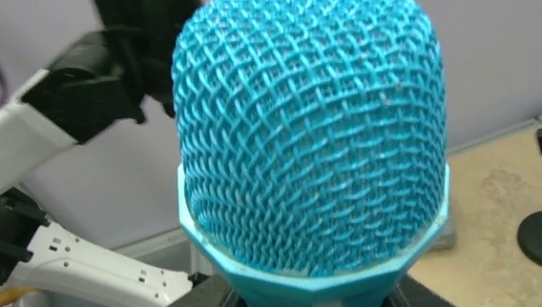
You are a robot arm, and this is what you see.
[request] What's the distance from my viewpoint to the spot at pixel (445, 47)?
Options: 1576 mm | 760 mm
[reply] 760 mm
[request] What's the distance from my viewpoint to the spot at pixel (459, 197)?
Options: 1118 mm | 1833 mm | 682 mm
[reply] 682 mm
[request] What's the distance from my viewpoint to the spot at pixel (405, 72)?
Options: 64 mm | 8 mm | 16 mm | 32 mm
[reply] 64 mm
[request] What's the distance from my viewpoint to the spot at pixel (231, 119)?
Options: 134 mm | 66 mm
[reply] 66 mm
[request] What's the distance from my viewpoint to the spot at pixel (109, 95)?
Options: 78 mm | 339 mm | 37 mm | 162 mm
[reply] 339 mm
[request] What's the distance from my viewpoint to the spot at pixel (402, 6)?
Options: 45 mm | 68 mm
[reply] 68 mm
